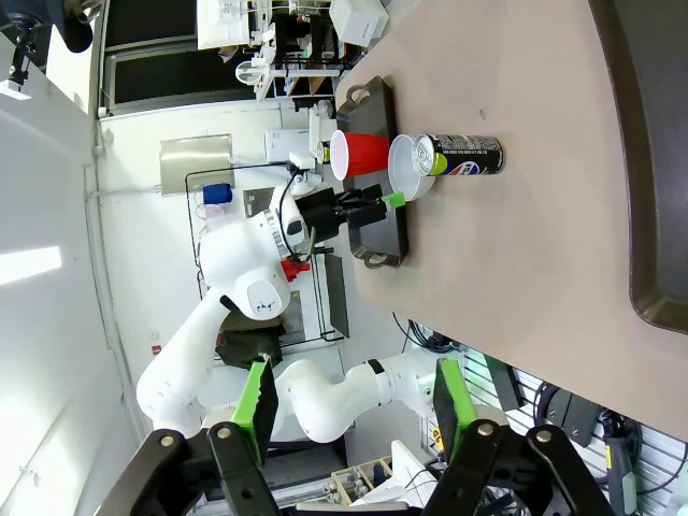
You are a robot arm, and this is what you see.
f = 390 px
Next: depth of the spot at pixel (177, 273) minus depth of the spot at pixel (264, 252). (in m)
3.14 metres more distance.

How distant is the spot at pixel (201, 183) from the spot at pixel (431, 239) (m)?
The distance is about 3.47 metres.

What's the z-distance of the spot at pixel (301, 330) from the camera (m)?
Around 4.37 metres.

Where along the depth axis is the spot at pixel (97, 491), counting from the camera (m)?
2.40 metres.

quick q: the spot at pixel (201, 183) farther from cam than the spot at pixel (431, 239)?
yes

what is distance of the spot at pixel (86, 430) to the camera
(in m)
It's roughly 2.53 metres from the lens.

